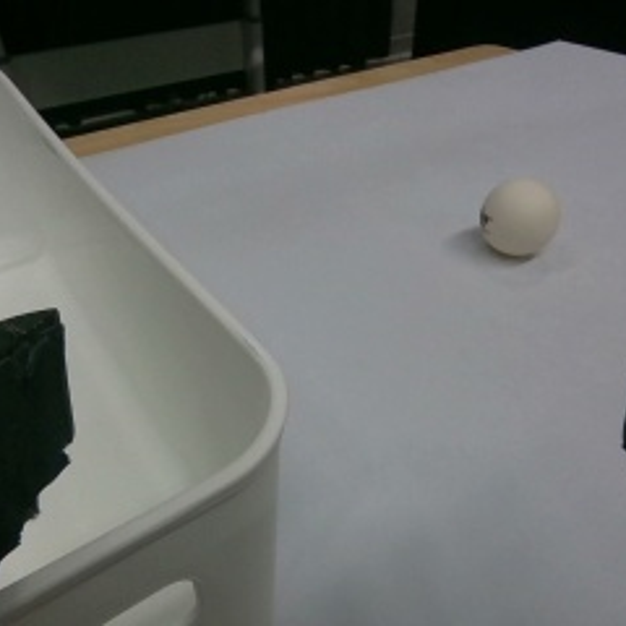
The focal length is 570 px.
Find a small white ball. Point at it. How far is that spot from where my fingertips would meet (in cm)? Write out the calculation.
Where the fingertips would meet: at (343, 350), depth ≈ 11.4 cm
Small white ball: at (520, 215), depth ≈ 28.6 cm
Forward = object depth - fingertip depth = 28.6 - 11.4 = 17.2 cm
Right of the fingertips ≈ 10.4 cm
Down from the fingertips ≈ -5.7 cm
Straight-line distance = sqrt(forward^2 + right^2 + down^2) = sqrt(17.2^2 + 10.4^2 + (-5.7)^2) = 20.9 cm
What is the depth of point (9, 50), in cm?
148.7
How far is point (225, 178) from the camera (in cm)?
38.7
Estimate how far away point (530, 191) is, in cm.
28.8
